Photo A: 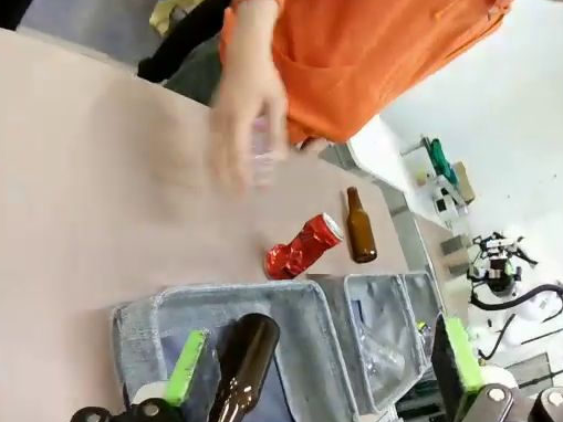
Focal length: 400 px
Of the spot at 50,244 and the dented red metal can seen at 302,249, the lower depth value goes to the spot at 50,244.
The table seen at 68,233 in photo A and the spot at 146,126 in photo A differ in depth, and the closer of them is the table seen at 68,233 in photo A.
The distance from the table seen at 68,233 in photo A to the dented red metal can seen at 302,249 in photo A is 32.5 cm.
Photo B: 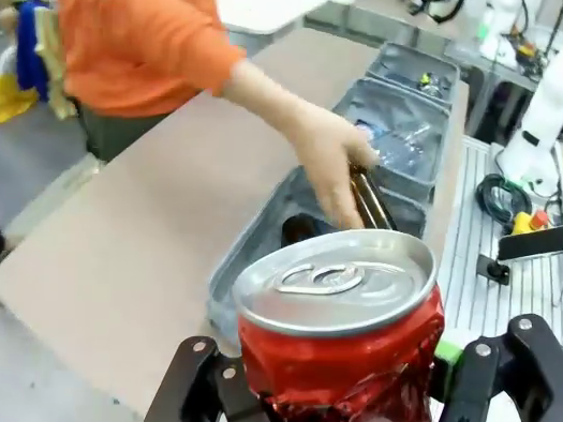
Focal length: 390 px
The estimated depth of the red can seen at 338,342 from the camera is 8.4 cm.
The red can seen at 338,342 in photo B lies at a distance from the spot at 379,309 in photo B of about 1.3 cm.
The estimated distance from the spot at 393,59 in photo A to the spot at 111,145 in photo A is 49.1 cm.
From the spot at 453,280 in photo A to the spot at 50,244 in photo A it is 207.0 cm.
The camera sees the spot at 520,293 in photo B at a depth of 73.0 cm.
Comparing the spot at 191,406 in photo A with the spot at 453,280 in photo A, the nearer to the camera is the spot at 191,406 in photo A.
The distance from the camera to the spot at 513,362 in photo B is 9.1 cm.
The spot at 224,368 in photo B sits 10.2 cm from the camera.
